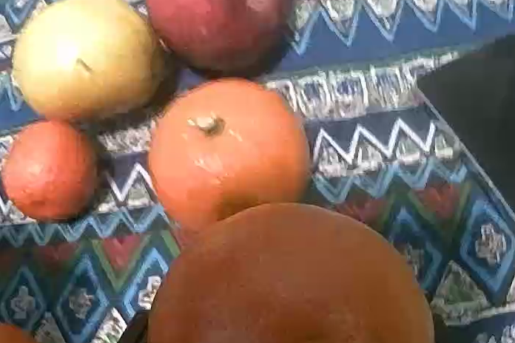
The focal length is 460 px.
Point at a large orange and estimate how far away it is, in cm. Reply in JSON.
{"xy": [289, 342], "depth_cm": 8.0}
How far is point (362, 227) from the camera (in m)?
0.099
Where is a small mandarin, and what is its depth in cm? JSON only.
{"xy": [49, 168], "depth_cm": 17.5}
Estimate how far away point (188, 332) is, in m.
0.088
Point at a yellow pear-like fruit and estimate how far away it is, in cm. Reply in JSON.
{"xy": [85, 66], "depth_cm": 17.5}
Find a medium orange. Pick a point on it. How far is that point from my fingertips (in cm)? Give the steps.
Where the fingertips would meet: at (289, 331), depth ~ 12.9 cm
Medium orange: at (227, 152), depth ~ 15.3 cm
Ahead = object depth - fingertip depth = 15.3 - 12.9 = 2.4 cm
Right of the fingertips ~ -2.1 cm
Down from the fingertips ~ -5.4 cm
Straight-line distance = sqrt(ahead**2 + right**2 + down**2) = sqrt(2.4**2 + (-2.1)**2 + (-5.4)**2) = 6.3 cm
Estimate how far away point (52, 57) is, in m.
0.174
